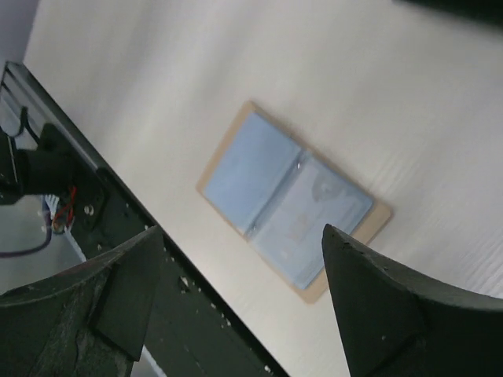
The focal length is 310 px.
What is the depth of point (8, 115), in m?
0.57
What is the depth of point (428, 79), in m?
0.21
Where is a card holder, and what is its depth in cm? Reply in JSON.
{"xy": [291, 203], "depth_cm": 25.9}
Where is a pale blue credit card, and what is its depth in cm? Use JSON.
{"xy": [318, 217], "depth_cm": 24.6}
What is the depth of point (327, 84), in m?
0.25
